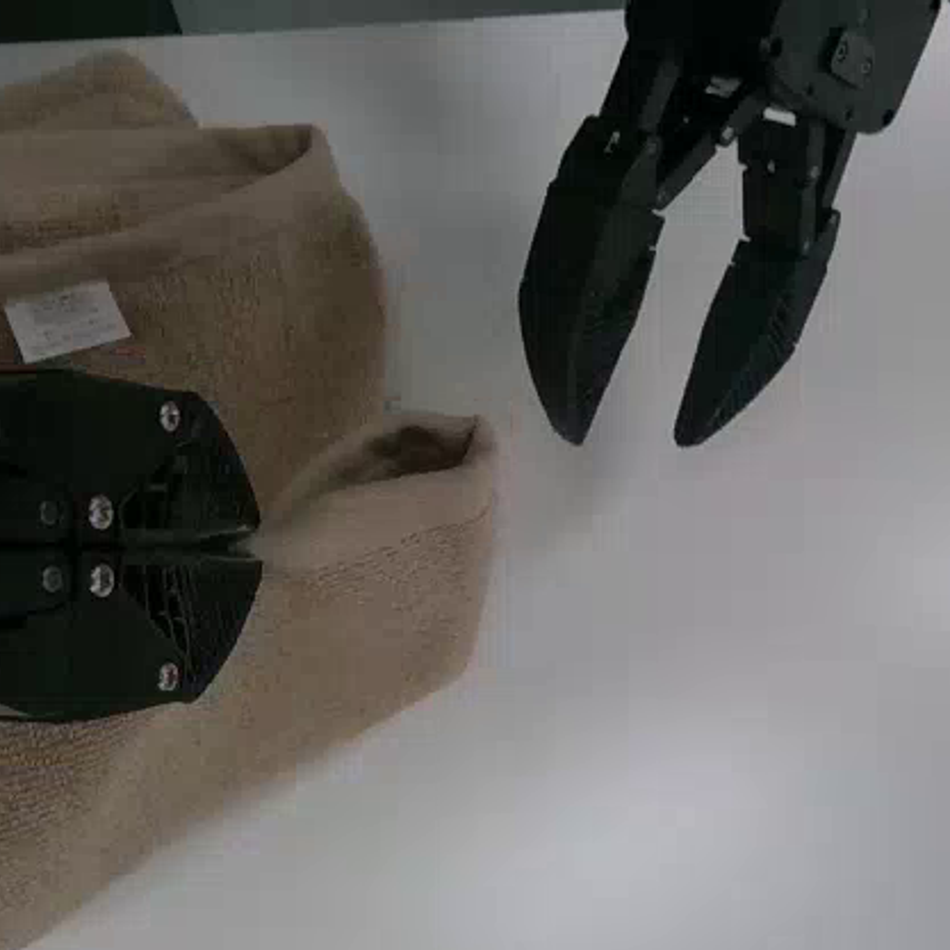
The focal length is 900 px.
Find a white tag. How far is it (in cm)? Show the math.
Pixel: (69, 320)
Opposite edges: (59, 291), (76, 352)
Span in pixels = sqrt((76 - 59)**2 + (352 - 291)**2) = 63 px
Physical span ~ 1.8 cm
Depth = focal length * physical span / span in pixels = 900 * 1.8 / 63 = 25.7 cm
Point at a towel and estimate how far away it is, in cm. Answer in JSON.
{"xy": [224, 238], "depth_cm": 28.2}
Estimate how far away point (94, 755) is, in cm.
25.9
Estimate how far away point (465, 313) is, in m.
0.360
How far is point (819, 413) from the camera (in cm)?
47.7
